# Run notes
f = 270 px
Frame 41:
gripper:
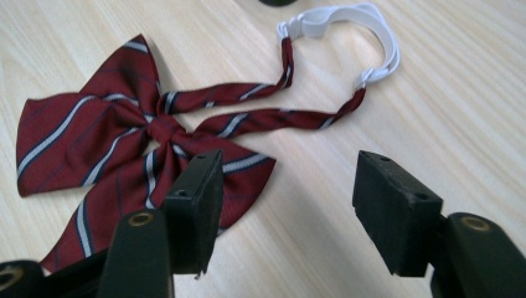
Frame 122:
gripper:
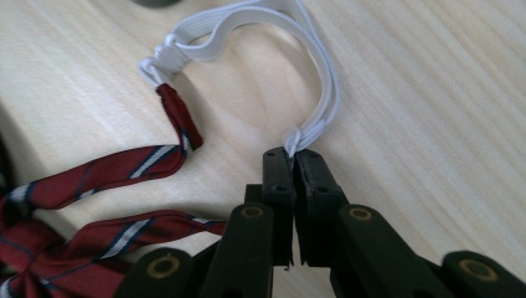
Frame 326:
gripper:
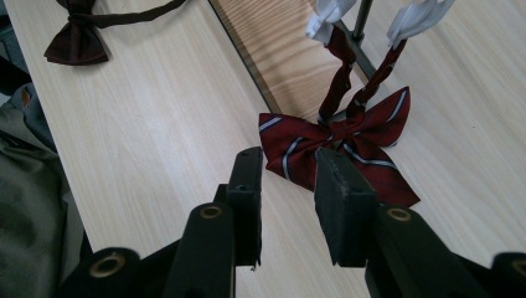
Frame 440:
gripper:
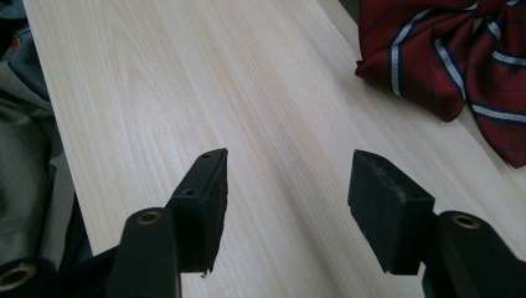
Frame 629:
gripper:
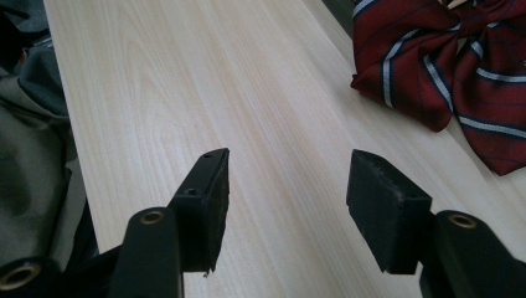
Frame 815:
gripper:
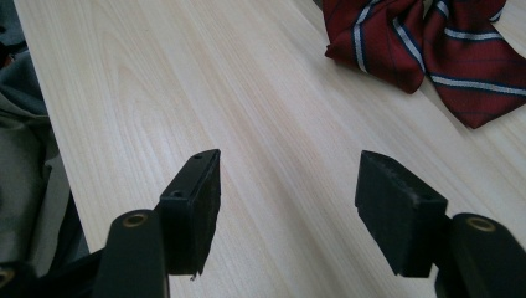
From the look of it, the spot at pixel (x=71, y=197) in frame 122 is 0.09 metres from the camera.
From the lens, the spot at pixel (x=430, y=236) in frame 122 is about 0.12 metres away.
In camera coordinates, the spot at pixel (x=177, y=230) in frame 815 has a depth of 0.07 metres.
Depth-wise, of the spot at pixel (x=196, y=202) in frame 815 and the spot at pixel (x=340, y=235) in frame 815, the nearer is the spot at pixel (x=196, y=202) in frame 815.
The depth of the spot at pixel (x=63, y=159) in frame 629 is 0.28 metres.
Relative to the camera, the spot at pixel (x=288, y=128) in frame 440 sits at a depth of 0.18 metres.
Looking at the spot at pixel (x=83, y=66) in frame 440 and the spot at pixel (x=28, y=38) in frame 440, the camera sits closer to the spot at pixel (x=83, y=66) in frame 440.
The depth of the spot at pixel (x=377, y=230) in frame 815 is 0.09 metres.
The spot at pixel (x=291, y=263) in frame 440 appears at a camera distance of 0.16 metres.
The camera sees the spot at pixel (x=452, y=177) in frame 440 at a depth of 0.16 metres.
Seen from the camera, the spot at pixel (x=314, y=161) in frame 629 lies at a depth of 0.18 metres.
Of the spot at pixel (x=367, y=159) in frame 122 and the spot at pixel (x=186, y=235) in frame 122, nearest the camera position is the spot at pixel (x=186, y=235) in frame 122.
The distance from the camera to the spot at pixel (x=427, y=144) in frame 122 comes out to 0.11 metres.
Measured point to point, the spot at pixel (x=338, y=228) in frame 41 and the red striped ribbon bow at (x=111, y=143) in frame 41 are 0.14 metres apart.
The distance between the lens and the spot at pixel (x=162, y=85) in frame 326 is 0.29 metres.
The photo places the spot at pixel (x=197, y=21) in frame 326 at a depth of 0.29 metres.
